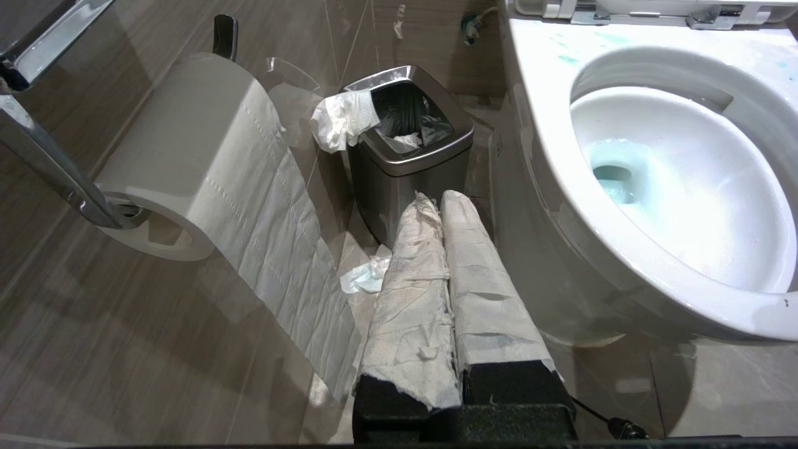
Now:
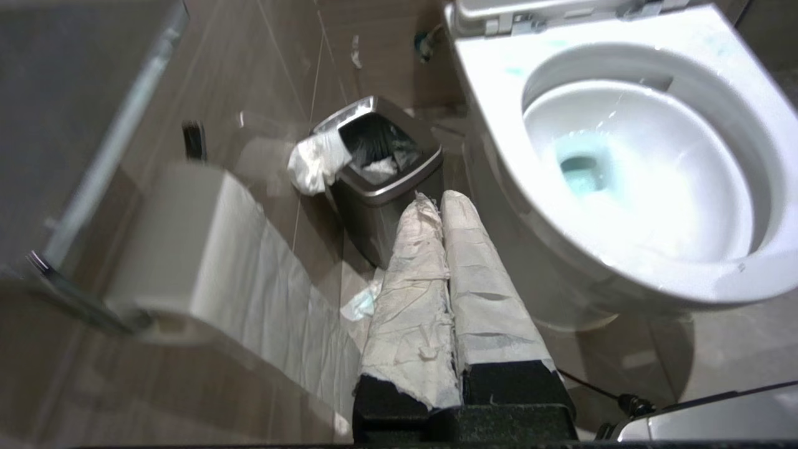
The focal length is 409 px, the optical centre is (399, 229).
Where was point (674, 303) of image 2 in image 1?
[697, 327]
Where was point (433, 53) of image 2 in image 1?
[479, 37]
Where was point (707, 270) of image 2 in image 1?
[745, 298]
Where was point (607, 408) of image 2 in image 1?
[596, 430]
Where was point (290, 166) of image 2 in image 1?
[314, 118]
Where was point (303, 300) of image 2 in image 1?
[309, 249]
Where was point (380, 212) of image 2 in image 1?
[397, 184]
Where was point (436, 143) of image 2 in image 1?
[469, 124]
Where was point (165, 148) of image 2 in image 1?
[190, 51]
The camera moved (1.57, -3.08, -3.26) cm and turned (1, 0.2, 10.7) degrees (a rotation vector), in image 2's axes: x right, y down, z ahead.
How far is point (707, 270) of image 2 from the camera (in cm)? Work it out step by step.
Match in image 1: (745, 298)
Lens distortion: small
With the camera's turn undone = (745, 298) rotated by (-1, -0.2, -10.7) degrees = (751, 240)
Disparity in x = 751 - 707 = 44 px
Pixels from centre = 751 - 399 = 352 px
Depth = (focal length · move right - pixels from centre · move ahead) / disparity = (409 · 1.57 - 352 · (-3.26)) / 44 = (642.13 - (-1147.52)) / 44 = 1789.65 / 44 = 40.7 cm
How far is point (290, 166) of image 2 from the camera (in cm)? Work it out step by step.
Match in image 1: (314, 118)
Lens distortion: small
With the camera's turn undone = (314, 118) rotated by (-1, -0.2, -10.7) degrees = (294, 143)
Disparity in y = 143 - 166 = -23 px
Pixels from centre = 143 - 229 = -86 px
Depth = (focal length · move down - pixels from centre · move ahead) / disparity = (409 · (-3.08) - (-86) · (-3.26)) / (-23) = (-1259.72 - 280.36) / (-23) = -1540.08 / (-23) = 67.0 cm
